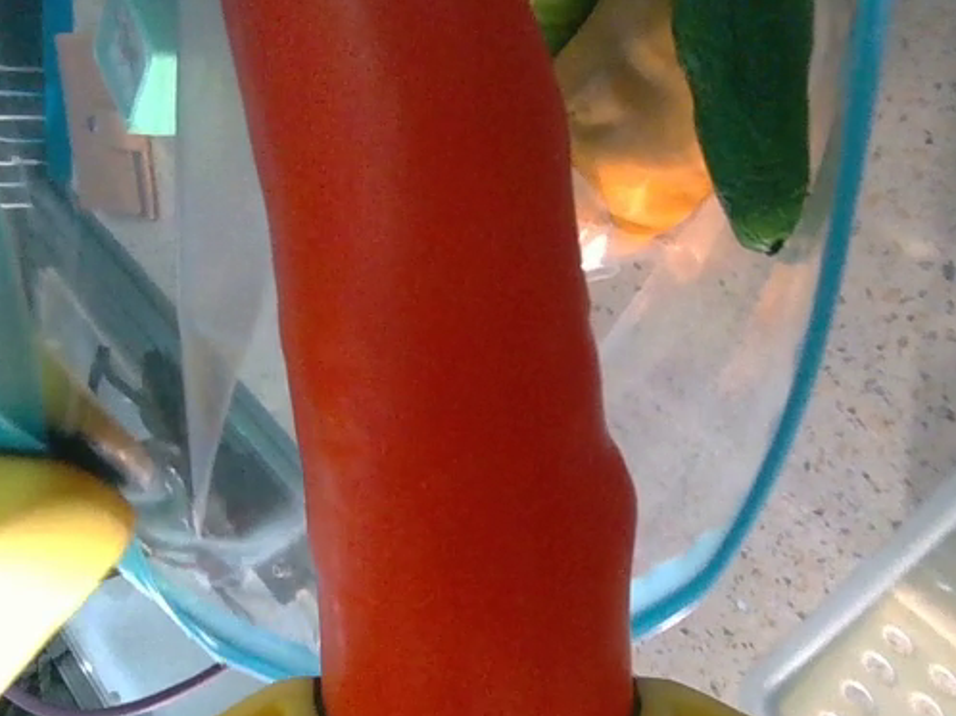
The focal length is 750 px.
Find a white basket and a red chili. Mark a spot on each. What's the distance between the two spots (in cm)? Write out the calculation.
White basket: at (933, 653), depth ≈ 22.4 cm
Red chili: at (434, 365), depth ≈ 6.4 cm
Gap in the image plane ≈ 15.7 cm
Depth gap = 22.4 - 6.4 = 16.0 cm
Distance = √(gap in the image plane² + depth gap²) = √(15.7² + 16.0²) = 22.4 cm
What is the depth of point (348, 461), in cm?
6.7
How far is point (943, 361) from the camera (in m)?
0.202
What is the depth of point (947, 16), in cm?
18.2
